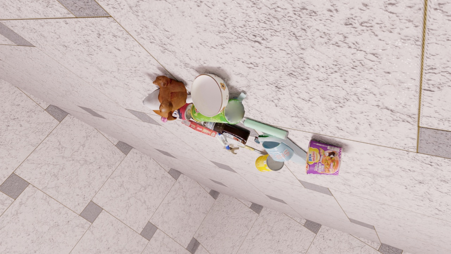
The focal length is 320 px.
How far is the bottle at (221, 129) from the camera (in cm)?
120.7
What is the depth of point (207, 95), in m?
0.832
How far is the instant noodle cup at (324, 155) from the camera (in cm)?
98.1
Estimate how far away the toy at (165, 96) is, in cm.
103.8
